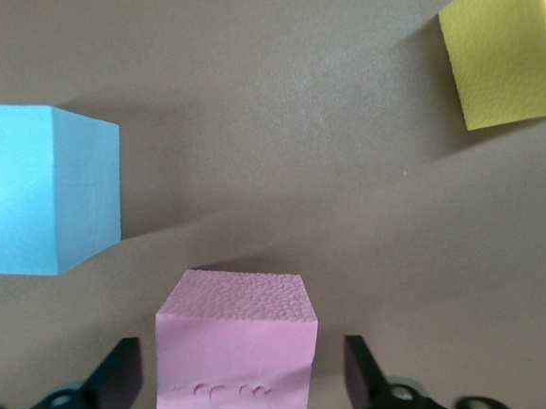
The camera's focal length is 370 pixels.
Is the yellow block at 509,55 located more distant from the camera compared to pixel 178,179? Return a boolean. -> false
Report the depth value at the pink block at 236,362. -> 0.134 m
Which would the camera see as farther away: pixel 544,237 or the light blue block at 34,187? -> pixel 544,237
distance camera pixel 335,366 -> 0.199 m
Roughly how far is the pink block at 236,362 from the yellow block at 509,55 in the actual scene? -> 0.157 m
please estimate depth for pixel 414,0 -> 0.177 m
Report the depth value at pixel 488,343. -> 0.200 m
quick q: pixel 272,377 farther from cam than pixel 308,211? Return a boolean. -> false
